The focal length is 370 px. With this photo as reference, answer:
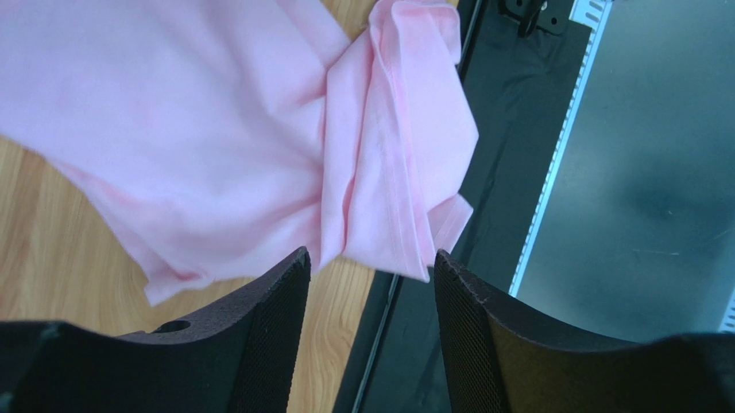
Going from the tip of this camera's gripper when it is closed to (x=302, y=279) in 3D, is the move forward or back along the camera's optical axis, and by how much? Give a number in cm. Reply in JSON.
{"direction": "back", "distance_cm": 2.0}

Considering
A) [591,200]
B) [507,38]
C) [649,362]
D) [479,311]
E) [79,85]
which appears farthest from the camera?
[591,200]

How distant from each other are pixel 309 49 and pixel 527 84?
204 mm

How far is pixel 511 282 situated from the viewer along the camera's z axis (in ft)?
1.251

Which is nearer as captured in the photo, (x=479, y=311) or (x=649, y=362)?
(x=649, y=362)

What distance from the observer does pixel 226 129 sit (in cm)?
28.5

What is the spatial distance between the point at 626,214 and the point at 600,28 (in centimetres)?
19.9

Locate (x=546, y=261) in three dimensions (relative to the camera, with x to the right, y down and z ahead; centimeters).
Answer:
(18.3, 5.4, 39.0)

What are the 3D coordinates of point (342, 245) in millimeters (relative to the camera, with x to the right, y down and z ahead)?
(-24, 28, 301)

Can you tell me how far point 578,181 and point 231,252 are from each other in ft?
1.130

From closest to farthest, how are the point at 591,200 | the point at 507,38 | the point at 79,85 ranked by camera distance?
the point at 79,85 < the point at 507,38 < the point at 591,200

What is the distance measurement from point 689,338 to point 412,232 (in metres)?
0.261

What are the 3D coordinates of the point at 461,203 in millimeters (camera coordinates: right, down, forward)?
(73, -6, 306)

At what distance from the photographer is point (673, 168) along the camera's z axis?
42.1 cm

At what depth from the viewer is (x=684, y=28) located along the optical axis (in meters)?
0.393

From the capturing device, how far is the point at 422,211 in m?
0.298

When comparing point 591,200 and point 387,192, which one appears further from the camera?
point 591,200

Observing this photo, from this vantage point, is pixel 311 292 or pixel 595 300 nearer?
pixel 311 292

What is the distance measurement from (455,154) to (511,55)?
11.8 centimetres

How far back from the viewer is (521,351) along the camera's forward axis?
6.2cm

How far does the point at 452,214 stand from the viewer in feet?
0.996

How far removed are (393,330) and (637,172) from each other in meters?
0.317

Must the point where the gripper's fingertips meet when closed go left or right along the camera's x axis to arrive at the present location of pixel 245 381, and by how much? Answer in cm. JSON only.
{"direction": "left", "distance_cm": 2.5}

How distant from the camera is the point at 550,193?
14.84 inches

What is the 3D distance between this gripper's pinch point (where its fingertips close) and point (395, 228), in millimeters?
150

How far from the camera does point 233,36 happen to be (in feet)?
0.905

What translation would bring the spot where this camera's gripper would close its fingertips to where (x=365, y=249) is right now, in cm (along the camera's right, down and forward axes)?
(-0.5, 1.4, 16.0)
